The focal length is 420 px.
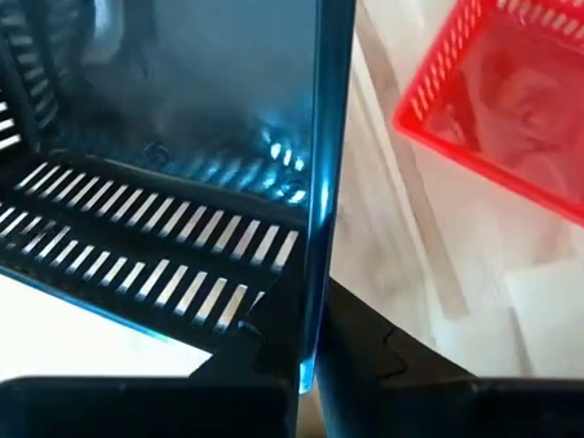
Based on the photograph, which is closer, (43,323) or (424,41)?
(424,41)

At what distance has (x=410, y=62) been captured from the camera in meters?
0.293

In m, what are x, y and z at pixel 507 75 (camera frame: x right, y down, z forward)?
(0.139, -0.093, 0.276)

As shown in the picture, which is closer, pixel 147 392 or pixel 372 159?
pixel 147 392

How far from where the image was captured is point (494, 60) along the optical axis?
277mm

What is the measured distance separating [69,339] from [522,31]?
0.429 meters

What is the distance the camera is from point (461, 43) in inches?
10.28

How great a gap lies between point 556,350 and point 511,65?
0.628ft

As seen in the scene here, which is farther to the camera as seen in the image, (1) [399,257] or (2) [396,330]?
(1) [399,257]

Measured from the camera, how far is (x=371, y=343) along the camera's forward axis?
0.228 ft

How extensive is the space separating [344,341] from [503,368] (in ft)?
0.891

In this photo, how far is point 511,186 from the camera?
24.4 cm

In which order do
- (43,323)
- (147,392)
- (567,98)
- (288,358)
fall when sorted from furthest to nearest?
(43,323), (567,98), (288,358), (147,392)

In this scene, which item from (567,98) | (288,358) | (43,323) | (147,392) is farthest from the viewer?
(43,323)

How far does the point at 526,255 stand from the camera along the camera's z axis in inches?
11.24

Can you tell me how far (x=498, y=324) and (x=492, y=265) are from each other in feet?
0.136

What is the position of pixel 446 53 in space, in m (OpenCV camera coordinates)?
(0.092, -0.098, 0.252)

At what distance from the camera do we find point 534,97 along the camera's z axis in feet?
0.898

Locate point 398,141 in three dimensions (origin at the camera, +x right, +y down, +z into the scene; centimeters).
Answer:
(7.5, -5.4, 29.8)

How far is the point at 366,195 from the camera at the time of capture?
1.000 ft

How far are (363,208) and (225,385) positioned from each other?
0.277 meters

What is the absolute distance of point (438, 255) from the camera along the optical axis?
297 millimetres
